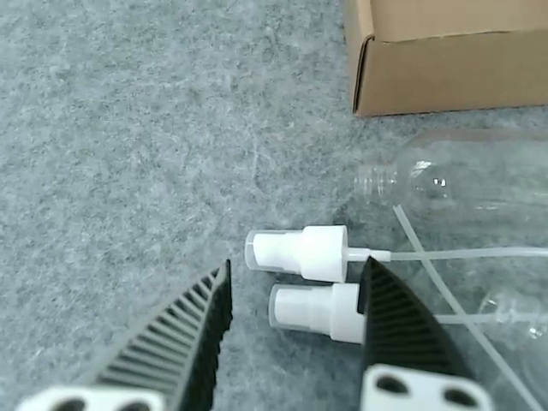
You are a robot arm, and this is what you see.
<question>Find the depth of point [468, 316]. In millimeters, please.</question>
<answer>149 millimeters</answer>
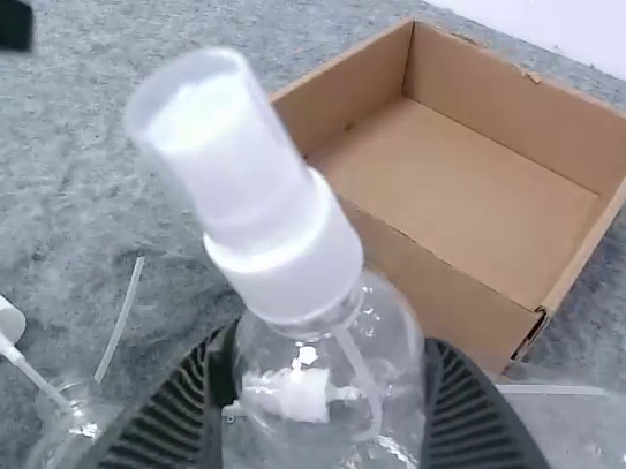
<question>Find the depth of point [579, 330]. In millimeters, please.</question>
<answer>269 millimeters</answer>
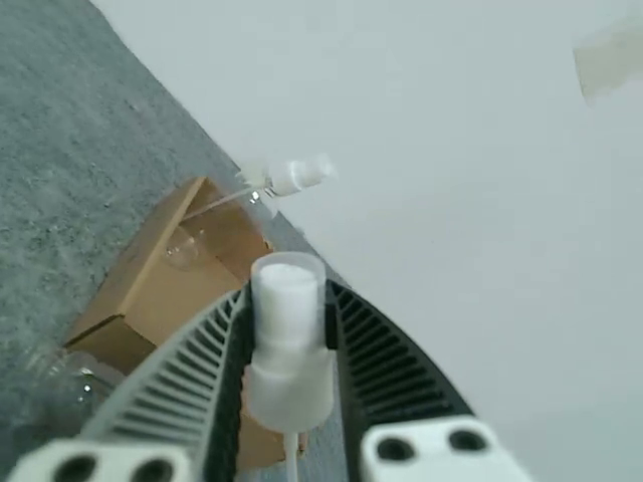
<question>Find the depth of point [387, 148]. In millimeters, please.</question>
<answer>548 millimeters</answer>
